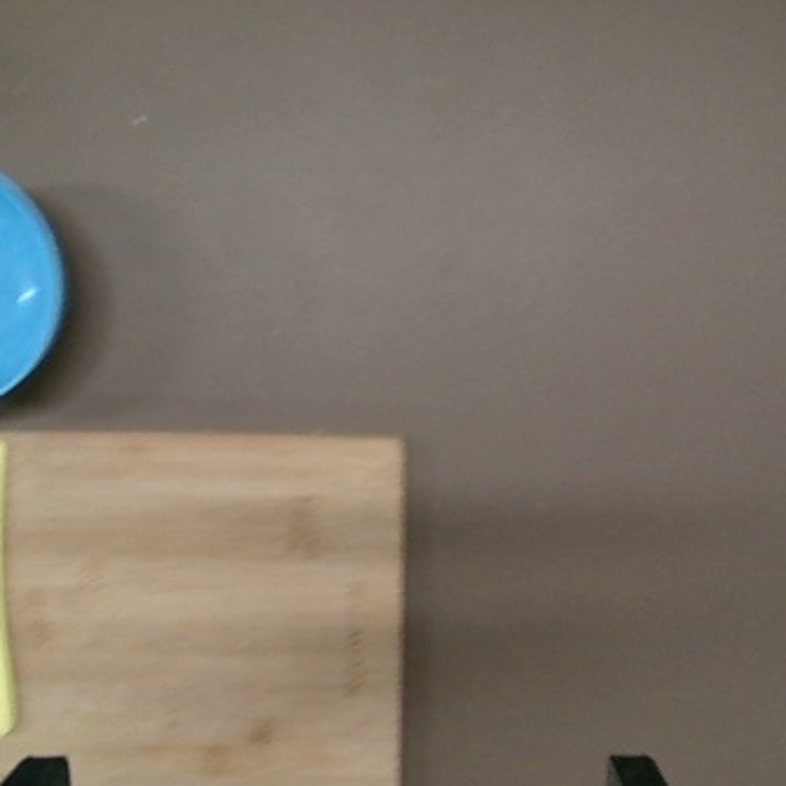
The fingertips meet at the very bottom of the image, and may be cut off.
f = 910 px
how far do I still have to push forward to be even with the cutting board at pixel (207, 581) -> Approximately 35.6 cm
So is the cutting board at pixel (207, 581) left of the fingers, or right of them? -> Left
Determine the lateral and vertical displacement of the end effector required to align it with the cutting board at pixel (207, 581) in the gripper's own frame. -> Left by 10.1 cm and down by 5.4 cm
